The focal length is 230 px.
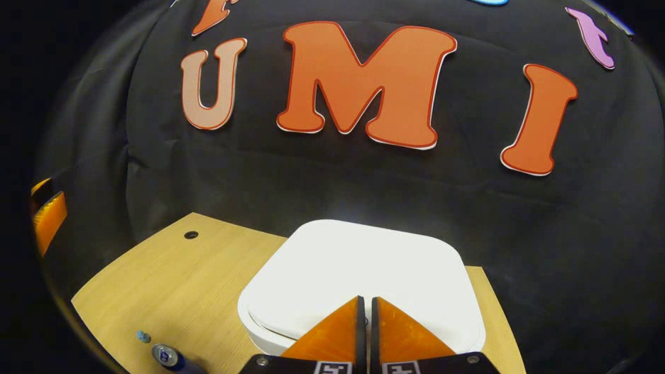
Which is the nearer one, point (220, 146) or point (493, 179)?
point (493, 179)

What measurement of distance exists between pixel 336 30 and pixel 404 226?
1.726ft

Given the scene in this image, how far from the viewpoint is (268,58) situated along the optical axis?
1.451 feet

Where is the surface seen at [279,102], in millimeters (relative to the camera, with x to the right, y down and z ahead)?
(-125, -219, 479)

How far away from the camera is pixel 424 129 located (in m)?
0.406

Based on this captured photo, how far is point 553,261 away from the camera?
1.254ft

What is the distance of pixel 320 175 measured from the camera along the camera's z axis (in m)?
0.523

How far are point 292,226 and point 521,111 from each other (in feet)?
2.121

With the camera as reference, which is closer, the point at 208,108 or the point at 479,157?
the point at 479,157

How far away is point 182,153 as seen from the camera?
2.091 ft

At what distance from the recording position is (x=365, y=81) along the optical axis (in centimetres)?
40.4

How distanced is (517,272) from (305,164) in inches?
26.51

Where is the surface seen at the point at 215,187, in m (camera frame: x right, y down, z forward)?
(-0.368, -0.003, 0.645)

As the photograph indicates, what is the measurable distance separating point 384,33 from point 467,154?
332mm

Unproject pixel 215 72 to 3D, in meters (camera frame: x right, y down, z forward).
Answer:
(-0.333, -0.356, 0.488)

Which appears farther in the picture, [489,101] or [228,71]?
[228,71]

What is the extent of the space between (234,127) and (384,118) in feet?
1.242

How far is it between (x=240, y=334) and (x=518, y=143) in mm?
710

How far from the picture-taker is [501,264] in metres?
0.451

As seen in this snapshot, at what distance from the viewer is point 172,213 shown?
31.43 inches

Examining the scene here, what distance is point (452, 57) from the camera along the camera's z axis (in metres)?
0.329
